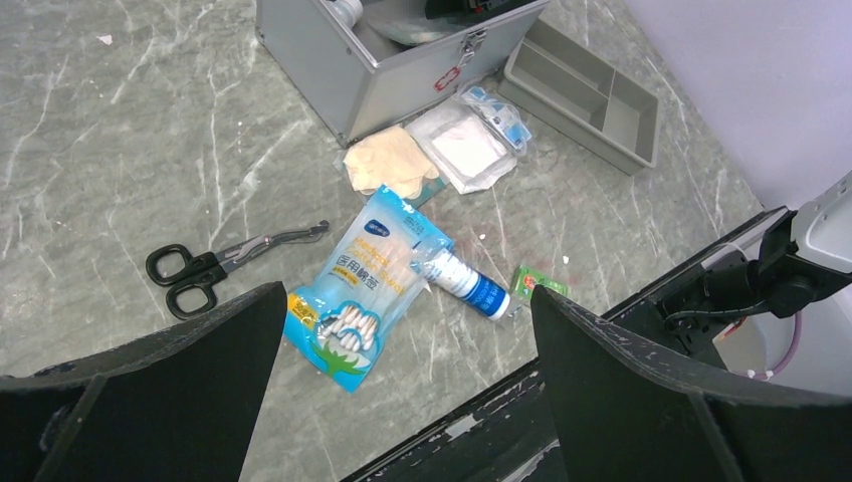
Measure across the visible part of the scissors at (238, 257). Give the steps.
True span: about 13.7 cm
Endpoints: (167, 286), (327, 223)
Apparent span = sqrt((327 - 167)^2 + (286 - 223)^2) = 172 px
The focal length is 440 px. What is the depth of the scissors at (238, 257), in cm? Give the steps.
Distance from the camera = focal length * true span / apparent span = 440 * 13.7 / 172 = 35.0 cm
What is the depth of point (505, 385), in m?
0.408
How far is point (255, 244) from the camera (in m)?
0.368
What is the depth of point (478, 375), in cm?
40.3
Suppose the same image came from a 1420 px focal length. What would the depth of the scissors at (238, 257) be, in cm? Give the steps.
Distance from the camera = focal length * true span / apparent span = 1420 * 13.7 / 172 = 113.1 cm
